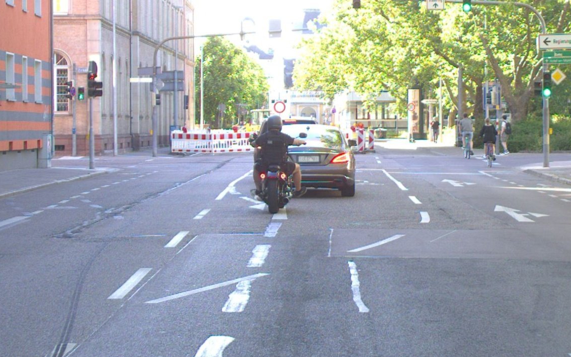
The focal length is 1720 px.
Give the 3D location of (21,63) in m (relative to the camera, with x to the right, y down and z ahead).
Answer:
(-7.55, -3.28, 49.30)

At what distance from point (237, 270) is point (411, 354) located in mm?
6353

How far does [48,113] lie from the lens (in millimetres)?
53743

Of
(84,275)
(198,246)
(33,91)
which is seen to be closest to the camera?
(84,275)

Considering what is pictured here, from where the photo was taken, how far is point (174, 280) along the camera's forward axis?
16485 mm

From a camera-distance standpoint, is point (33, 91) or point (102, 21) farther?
point (102, 21)

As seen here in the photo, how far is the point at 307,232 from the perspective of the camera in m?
23.1

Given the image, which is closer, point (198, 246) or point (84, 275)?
point (84, 275)

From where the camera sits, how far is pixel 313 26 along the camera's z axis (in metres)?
77.9

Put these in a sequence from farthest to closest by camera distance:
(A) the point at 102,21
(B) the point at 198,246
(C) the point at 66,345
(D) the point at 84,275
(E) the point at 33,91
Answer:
(A) the point at 102,21 > (E) the point at 33,91 > (B) the point at 198,246 > (D) the point at 84,275 > (C) the point at 66,345

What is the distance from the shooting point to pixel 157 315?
1361cm

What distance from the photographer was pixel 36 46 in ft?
170

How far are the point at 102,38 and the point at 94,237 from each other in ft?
170

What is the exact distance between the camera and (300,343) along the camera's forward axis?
1195cm

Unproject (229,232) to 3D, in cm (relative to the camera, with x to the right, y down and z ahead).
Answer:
(-76, 73, 2343)

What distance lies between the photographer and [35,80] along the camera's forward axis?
51601 mm

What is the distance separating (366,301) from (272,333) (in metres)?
2.23

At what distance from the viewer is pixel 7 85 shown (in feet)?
153

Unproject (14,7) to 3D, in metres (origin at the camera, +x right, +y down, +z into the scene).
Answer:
(-7.59, -4.75, 48.25)

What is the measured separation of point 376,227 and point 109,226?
415 cm

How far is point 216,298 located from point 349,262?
149 inches

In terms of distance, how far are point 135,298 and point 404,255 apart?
5.05 metres
